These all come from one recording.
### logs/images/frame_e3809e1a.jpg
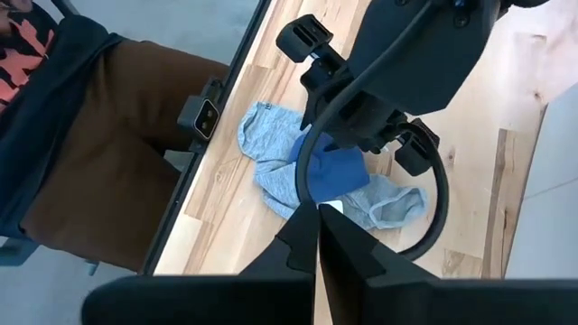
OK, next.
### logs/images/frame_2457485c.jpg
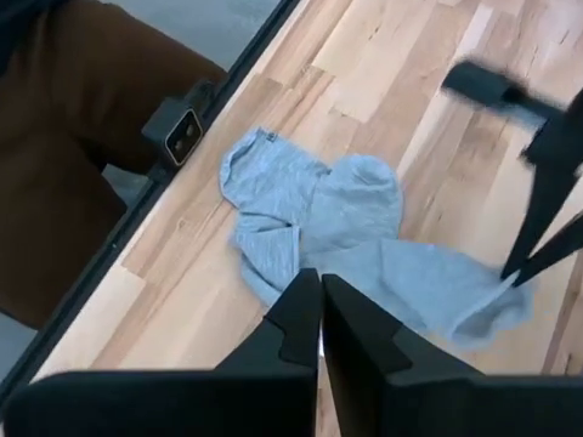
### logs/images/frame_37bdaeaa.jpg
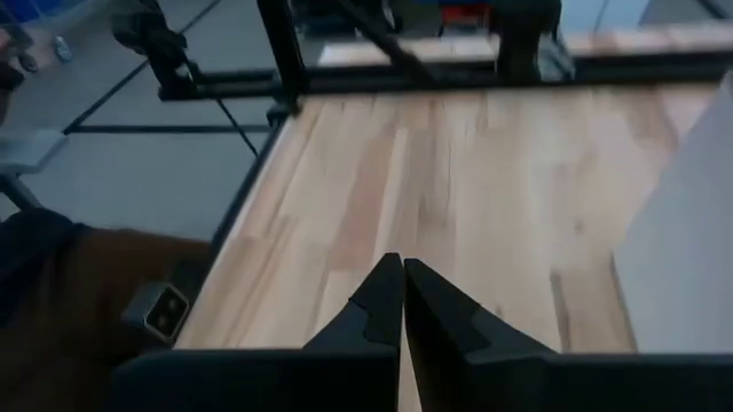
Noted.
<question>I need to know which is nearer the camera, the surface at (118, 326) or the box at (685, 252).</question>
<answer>box at (685, 252)</answer>
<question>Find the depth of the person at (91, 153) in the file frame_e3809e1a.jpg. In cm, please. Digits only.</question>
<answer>53.6</answer>
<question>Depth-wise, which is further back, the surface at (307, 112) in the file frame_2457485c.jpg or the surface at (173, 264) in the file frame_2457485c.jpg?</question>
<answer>surface at (307, 112) in the file frame_2457485c.jpg</answer>
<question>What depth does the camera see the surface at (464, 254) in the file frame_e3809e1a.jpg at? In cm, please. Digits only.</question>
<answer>32.8</answer>
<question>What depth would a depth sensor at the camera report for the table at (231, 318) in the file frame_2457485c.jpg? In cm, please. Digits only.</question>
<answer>33.6</answer>
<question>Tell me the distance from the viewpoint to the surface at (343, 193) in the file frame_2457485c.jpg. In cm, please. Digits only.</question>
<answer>36.6</answer>
